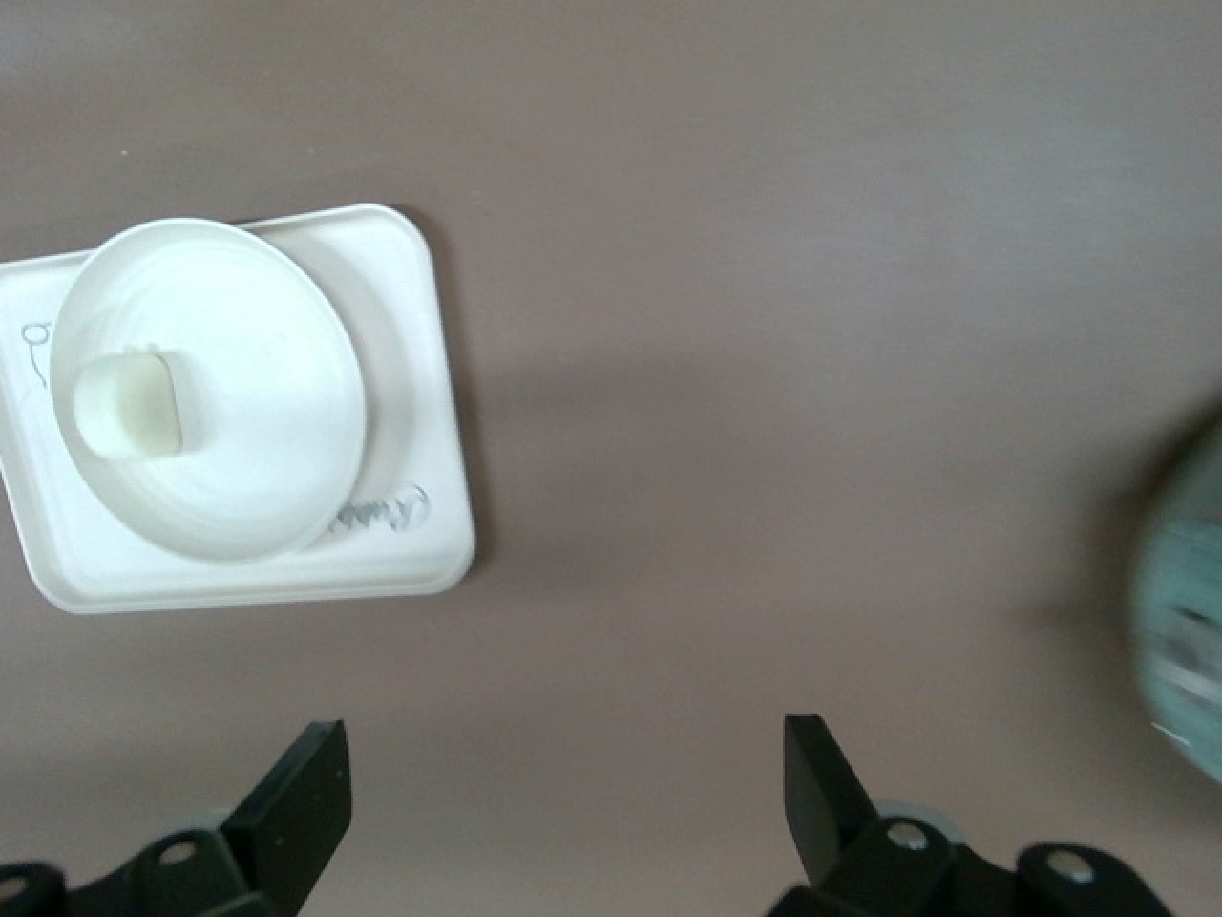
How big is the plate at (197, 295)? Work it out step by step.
True span ≈ 19.9 cm
Opposite edges: (208, 220), (208, 558)
Span in the image = 558 - 220 = 338 px
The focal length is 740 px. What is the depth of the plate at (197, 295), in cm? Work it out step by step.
Distance from the camera = focal length × true span / span in the image = 740 × 19.9 / 338 = 43.6 cm
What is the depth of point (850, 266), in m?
0.367
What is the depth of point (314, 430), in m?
0.423
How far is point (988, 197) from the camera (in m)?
0.351
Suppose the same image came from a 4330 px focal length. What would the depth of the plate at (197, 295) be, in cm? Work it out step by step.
Distance from the camera = focal length × true span / span in the image = 4330 × 19.9 / 338 = 254.9 cm
